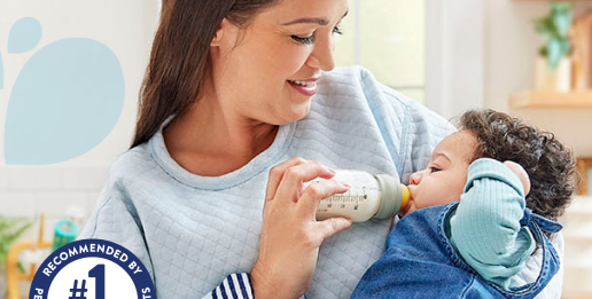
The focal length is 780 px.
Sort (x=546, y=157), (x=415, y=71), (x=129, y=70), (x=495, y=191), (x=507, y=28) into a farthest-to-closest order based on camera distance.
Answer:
(x=507, y=28), (x=415, y=71), (x=129, y=70), (x=546, y=157), (x=495, y=191)

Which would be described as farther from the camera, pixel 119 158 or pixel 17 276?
pixel 17 276

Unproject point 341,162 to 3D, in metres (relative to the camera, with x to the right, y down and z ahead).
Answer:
(0.05, 0.01, 0.90)

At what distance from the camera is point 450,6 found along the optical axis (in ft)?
5.75

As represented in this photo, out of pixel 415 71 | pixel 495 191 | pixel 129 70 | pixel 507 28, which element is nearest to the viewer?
pixel 495 191

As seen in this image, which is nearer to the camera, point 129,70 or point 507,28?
point 129,70

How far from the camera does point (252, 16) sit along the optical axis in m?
0.81

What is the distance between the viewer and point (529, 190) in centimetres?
82

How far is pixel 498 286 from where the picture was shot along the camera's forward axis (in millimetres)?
784

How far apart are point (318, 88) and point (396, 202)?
195mm

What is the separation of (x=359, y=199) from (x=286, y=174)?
0.27ft

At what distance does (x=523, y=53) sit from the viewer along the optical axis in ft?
6.37

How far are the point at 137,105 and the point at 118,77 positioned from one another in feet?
0.46

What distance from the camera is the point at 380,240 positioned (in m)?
0.86

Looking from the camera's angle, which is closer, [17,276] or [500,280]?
[500,280]

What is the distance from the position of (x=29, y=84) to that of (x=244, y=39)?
26 centimetres

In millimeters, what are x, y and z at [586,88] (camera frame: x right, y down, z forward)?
(697, -145, 1885)

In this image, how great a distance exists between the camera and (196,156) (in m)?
0.93

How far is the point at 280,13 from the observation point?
797 mm

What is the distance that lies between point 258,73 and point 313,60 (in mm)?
60

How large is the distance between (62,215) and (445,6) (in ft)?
3.15

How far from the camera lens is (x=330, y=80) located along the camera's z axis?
96 centimetres

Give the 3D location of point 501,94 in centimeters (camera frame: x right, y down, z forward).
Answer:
(50, -13, 191)
